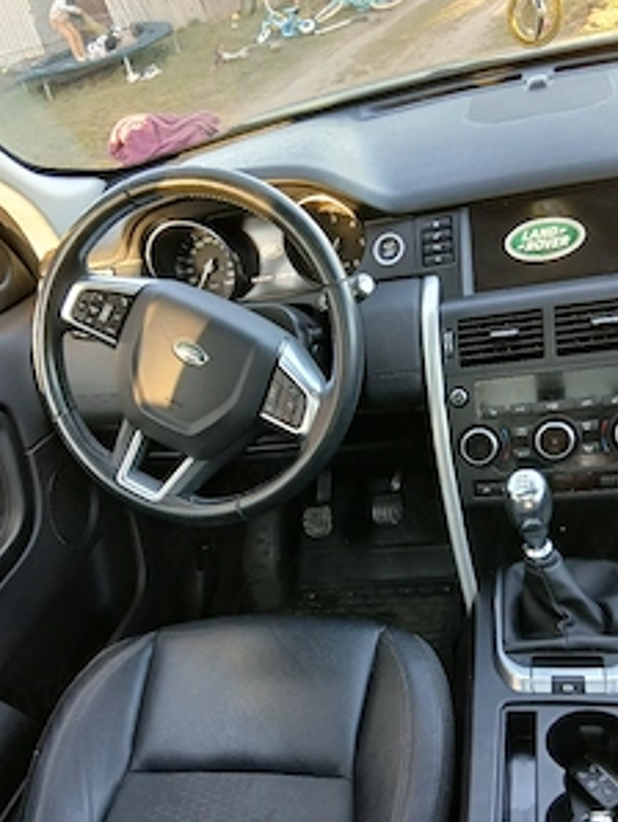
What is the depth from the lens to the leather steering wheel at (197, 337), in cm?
92.0
